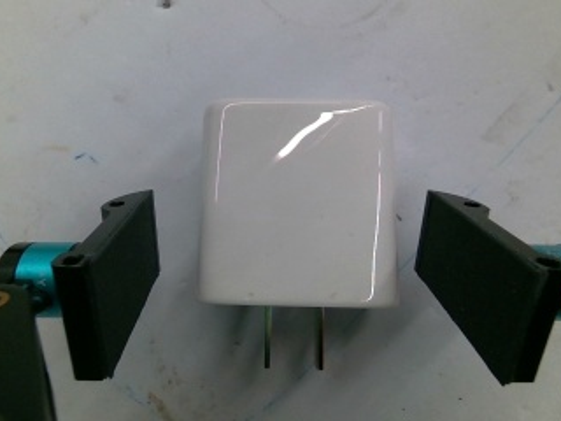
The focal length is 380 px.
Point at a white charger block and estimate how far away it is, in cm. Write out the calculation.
Position in the image: (298, 242)
Endpoints: (298, 102), (298, 306)
Size in pixels = 306 - 102 = 204 px
True size: about 4.7 cm
Distance from the camera = focal length * true size / size in pixels = 380 * 4.7 / 204 = 8.8 cm
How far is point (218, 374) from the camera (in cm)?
10.5
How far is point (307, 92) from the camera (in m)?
0.119
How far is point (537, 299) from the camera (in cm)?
6.2
